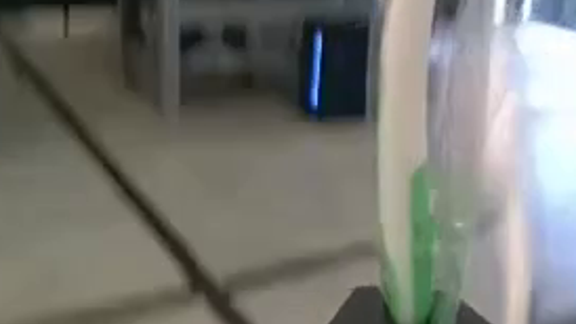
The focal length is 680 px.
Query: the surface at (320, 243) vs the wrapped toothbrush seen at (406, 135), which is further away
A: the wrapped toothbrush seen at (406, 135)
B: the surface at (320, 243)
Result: B
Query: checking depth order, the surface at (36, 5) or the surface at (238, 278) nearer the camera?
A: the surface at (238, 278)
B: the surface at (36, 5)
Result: A
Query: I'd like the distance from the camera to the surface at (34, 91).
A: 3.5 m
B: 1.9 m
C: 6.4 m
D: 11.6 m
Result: A
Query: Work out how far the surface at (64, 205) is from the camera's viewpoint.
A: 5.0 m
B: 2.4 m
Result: B
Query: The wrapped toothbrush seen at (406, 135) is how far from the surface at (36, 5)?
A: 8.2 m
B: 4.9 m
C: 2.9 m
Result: B
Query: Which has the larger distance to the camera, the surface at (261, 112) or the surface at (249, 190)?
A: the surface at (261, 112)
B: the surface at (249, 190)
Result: A
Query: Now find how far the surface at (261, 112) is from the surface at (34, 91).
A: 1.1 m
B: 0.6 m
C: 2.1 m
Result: A
